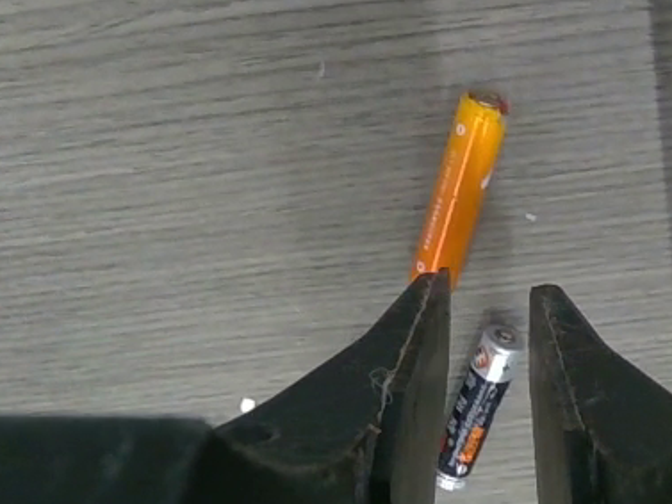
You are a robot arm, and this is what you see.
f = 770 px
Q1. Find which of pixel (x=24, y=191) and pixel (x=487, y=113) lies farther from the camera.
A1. I'd go with pixel (x=24, y=191).

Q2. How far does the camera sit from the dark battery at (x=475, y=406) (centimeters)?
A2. The dark battery at (x=475, y=406) sits about 17.4 centimeters away.

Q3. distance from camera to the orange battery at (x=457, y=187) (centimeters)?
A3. About 15.3 centimeters.

